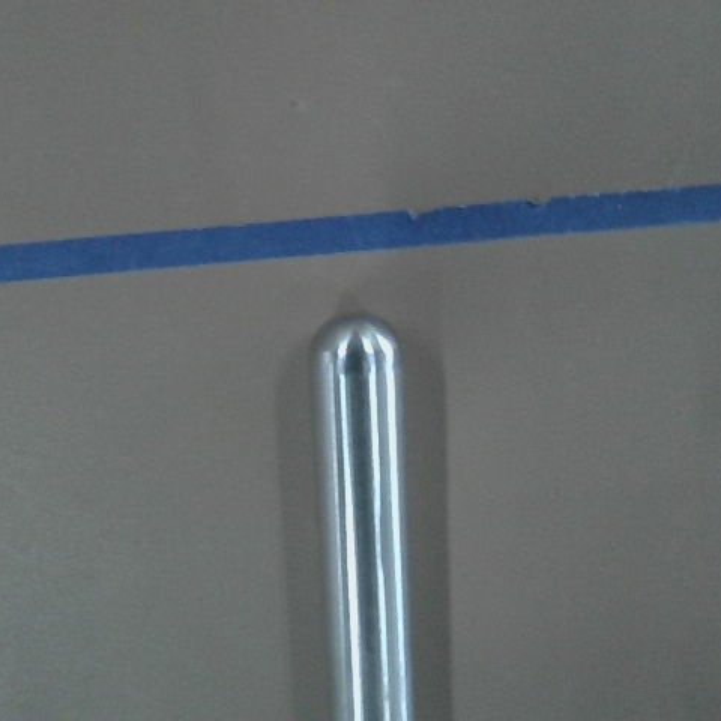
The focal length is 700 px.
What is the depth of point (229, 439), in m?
0.20
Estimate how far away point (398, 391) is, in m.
0.18
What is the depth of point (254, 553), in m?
0.21
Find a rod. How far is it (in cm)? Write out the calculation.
Location: (356, 349)
Edges: (323, 521), (404, 518)
Size in pixels = sqrt((404 - 323)^2 + (521 - 518)^2) = 81 px
Actual size ≈ 2.2 cm
Distance from the camera = focal length * actual size / size in pixels = 700 * 2.2 / 81 = 19.0 cm
